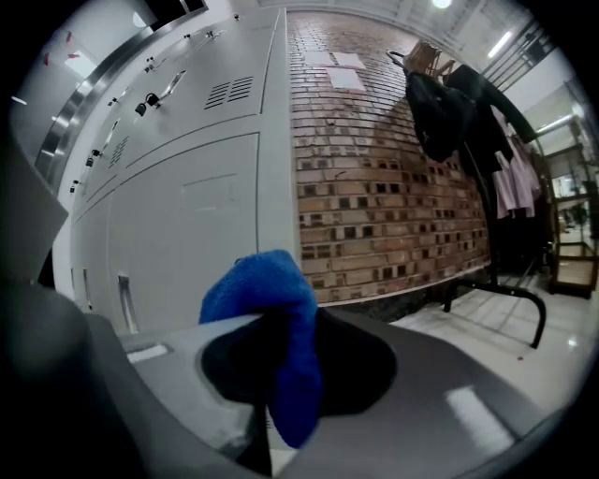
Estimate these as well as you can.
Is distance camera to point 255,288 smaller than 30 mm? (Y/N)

N.

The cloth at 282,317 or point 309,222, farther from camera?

Point 309,222.

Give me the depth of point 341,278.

About 53.0 cm.

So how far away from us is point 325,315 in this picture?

About 8.8 cm.

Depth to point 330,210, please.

About 54.4 cm.

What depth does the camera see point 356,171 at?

About 55.0 cm.

